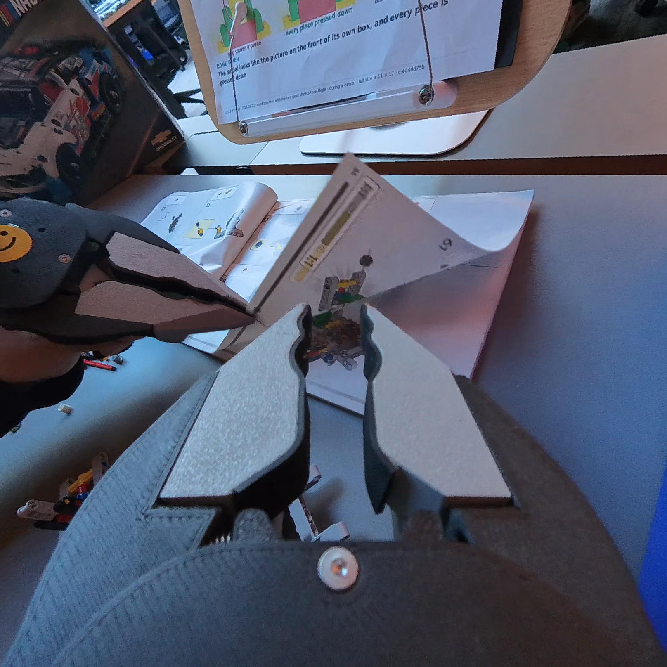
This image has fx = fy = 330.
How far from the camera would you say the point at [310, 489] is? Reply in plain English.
The point at [310, 489] appears at a camera distance of 19.7 centimeters.
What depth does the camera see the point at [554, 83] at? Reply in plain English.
The z-distance from the camera to the point at [554, 83] is 30.8 centimeters.
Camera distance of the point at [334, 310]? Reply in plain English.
The depth of the point at [334, 310] is 23.0 centimeters.
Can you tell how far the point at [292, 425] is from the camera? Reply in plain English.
From the viewpoint of this photo, the point at [292, 425] is 7.8 centimeters away.
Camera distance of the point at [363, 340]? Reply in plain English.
Seen from the camera, the point at [363, 340] lies at a depth of 12.7 centimeters.
